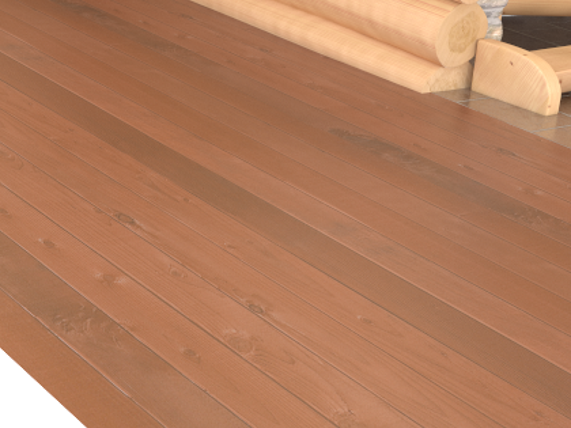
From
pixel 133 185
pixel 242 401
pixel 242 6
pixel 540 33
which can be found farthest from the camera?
pixel 540 33

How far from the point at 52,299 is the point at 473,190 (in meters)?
1.93

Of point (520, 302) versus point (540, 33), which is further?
point (540, 33)

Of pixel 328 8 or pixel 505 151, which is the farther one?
pixel 328 8

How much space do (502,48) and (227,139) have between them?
5.67 ft

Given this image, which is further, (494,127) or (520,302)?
(494,127)

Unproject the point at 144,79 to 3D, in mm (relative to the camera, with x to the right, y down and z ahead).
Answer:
(-673, -645, 5983)

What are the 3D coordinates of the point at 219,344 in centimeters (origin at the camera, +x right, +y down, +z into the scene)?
(-19, 37, 345)

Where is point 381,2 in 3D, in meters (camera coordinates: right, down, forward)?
(0.51, -1.12, 6.45)

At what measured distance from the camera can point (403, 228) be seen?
14.5 ft

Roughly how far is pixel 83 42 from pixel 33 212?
2440 mm

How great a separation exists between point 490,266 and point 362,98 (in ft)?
6.72

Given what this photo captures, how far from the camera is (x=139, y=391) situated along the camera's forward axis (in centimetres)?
317

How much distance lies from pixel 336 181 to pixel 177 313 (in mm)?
1393

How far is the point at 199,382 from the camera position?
3.24 meters

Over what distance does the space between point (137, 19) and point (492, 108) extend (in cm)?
224

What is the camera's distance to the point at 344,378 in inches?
131

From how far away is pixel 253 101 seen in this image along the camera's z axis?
580 centimetres

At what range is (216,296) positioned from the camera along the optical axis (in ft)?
12.3

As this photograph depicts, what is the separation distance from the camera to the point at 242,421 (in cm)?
307

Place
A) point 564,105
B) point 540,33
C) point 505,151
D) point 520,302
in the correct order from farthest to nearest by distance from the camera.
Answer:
point 540,33 > point 564,105 > point 505,151 > point 520,302

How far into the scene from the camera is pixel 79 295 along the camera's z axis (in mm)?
3687

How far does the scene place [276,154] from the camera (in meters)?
5.10
